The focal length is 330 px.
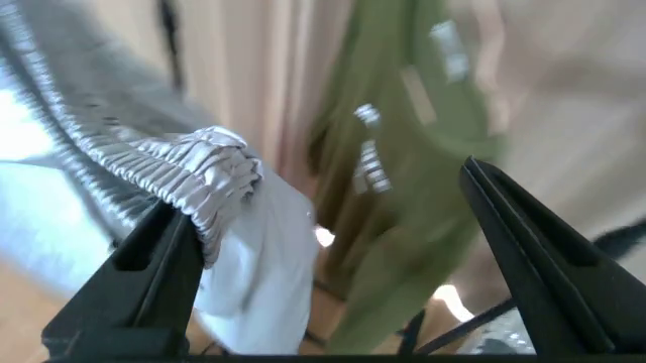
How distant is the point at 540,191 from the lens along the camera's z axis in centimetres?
70.5

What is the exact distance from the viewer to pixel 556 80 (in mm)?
522

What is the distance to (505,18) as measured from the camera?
0.487 meters

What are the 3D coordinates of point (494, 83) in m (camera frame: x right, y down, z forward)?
(0.300, -0.170, 0.570)

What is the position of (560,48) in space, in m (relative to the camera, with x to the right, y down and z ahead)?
(0.356, -0.196, 0.486)

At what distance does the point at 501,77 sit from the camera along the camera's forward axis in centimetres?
55.5

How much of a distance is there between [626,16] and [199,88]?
88.2 cm

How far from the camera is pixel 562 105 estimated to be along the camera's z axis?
549 millimetres

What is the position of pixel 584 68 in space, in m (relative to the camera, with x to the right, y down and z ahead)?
(0.398, -0.170, 0.493)

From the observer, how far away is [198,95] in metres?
0.947

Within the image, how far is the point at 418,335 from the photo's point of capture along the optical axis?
1.024 meters

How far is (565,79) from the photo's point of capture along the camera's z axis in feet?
1.693

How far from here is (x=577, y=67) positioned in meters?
0.496
